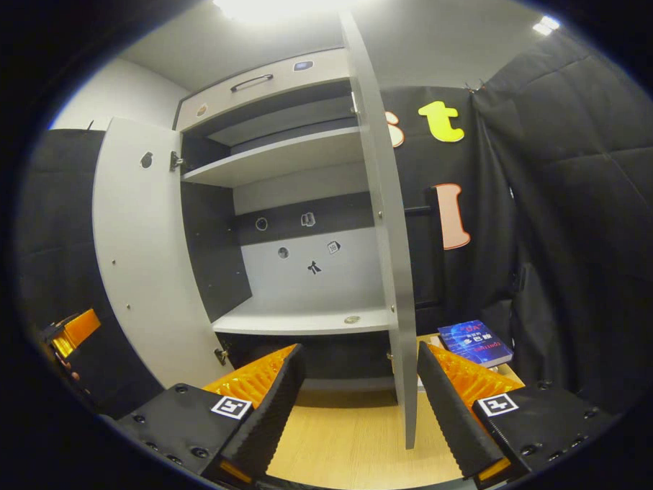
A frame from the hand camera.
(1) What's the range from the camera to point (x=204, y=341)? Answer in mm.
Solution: About 540 mm
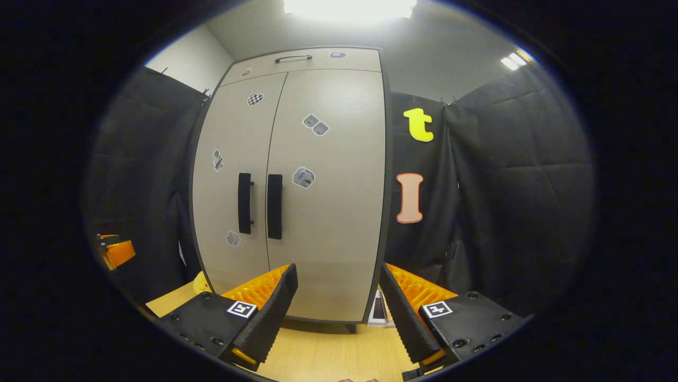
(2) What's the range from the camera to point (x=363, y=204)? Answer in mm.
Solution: About 343 mm
